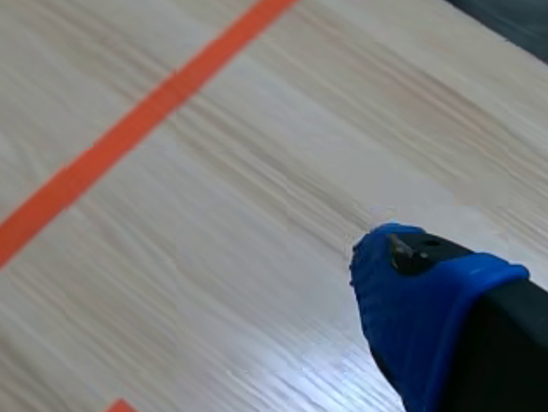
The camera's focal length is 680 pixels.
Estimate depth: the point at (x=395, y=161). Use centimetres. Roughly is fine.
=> 46 centimetres.
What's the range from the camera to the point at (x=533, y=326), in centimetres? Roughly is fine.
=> The camera is 9 centimetres from the point at (x=533, y=326).
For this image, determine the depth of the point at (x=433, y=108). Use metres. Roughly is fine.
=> Approximately 0.48 metres.
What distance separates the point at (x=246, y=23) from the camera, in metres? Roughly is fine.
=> About 0.49 metres from the camera.
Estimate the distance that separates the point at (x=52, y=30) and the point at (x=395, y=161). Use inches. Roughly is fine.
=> The distance is about 10 inches.
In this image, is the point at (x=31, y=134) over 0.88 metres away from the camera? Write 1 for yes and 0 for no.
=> 0
